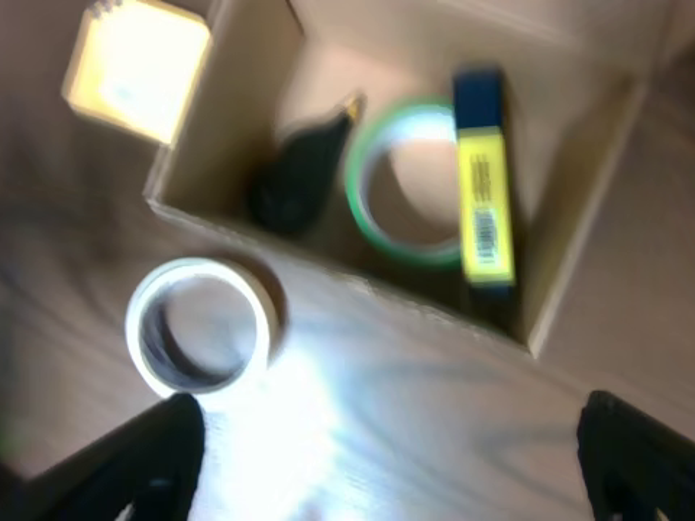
alignment offset from the gripper axis to the green tape roll at column 411, row 125 (millimetres) = 14 right, then 27 up
the green tape roll at column 411, row 125 offset from the gripper tips along pointing direction (millimetres) = 218
